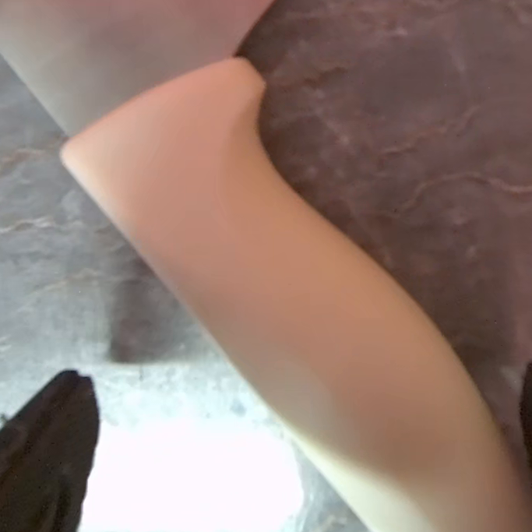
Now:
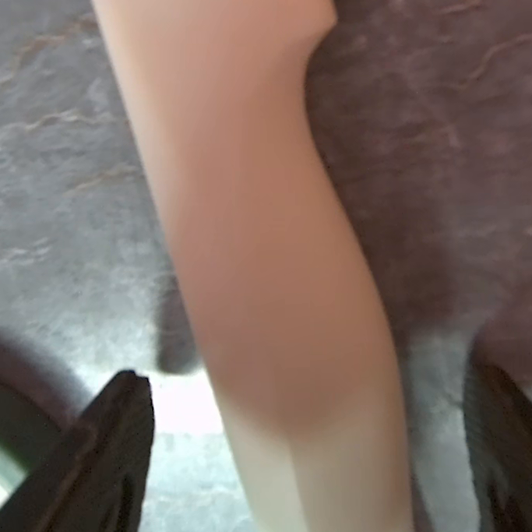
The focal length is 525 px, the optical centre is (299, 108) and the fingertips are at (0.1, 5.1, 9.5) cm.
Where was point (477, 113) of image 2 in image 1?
[408, 238]
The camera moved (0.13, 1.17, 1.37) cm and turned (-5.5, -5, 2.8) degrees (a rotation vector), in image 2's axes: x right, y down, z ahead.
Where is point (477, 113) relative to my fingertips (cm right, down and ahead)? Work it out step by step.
Same point in image 1: (408, 238)
Lens distortion: small, but non-square pixels can throw off triangulation
Depth ≈ 8.7 cm
Right of the camera = (x − centre x) × depth ÷ focal length = (477 − 299) × 8.7 ÷ 525 = 2.9 cm
Down from the camera = (y − centre y) × depth ÷ focal length = (113 − 108) × 8.7 ÷ 525 = 0.1 cm
From the fingertips = (right, down, depth) − fingertips = (2.9, 0.1, 8.7) − (0.1, 5.1, 9.5) = (2.8, -5.0, -0.8) cm
Between the fingers? no
